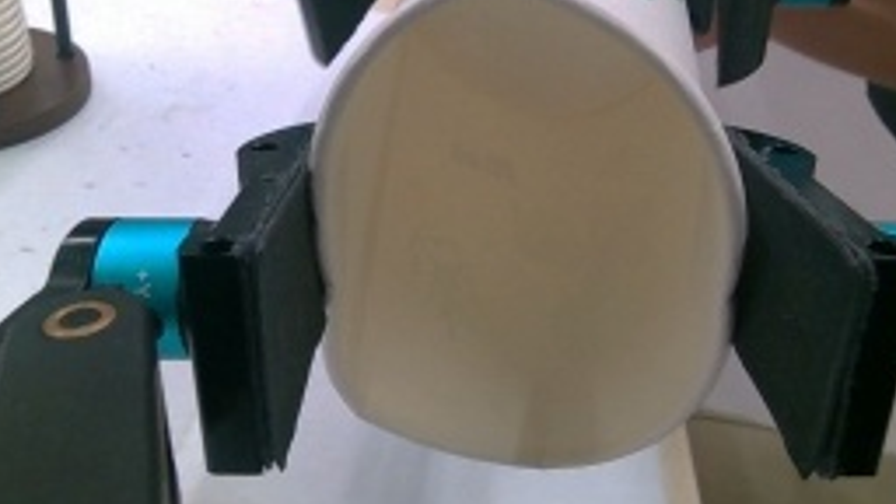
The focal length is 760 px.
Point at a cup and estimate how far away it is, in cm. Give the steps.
Pixel: (533, 211)
Opposite edges: (317, 189), (728, 156)
Apparent size = √((728 - 317)² + (189 - 156)²) = 412 px
True size ≈ 5.0 cm
Depth = focal length · true size / apparent size = 760 · 5.0 / 412 = 9.2 cm
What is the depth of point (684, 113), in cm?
8.7
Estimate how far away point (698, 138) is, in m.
0.088
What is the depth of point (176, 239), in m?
0.086
